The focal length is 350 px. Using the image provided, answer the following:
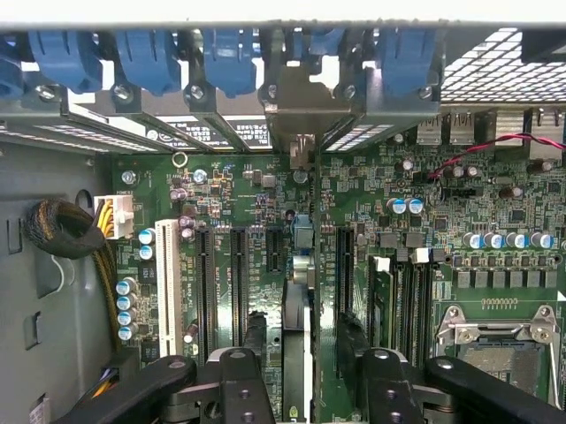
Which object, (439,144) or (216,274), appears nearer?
(439,144)

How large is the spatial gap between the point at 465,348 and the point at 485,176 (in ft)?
0.343

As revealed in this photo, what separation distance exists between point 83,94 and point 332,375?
195 mm

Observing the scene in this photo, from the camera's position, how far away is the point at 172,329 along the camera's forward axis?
19.8 cm

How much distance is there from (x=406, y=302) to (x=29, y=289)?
0.633 feet

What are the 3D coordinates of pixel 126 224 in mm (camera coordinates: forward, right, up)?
(192, -87, -5)

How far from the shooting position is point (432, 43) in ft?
0.255

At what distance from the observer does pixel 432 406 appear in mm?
94

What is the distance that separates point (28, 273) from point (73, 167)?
0.058 meters

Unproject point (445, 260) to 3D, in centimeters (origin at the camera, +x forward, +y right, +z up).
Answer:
(19.0, 8.9, -2.4)

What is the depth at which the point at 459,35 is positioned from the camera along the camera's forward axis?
0.287 ft

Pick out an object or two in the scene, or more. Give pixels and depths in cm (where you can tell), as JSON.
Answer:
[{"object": "blue clips", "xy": [228, 58], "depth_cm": 8.0}, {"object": "card", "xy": [297, 336]}, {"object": "green board", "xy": [441, 221], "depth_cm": 20.5}]

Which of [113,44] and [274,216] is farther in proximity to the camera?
[274,216]

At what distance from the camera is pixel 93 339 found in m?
0.193

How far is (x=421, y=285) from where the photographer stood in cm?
20.6

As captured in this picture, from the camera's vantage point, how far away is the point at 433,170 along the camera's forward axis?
0.667 feet

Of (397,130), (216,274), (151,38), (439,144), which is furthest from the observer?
(216,274)

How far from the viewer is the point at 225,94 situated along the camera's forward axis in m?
0.089
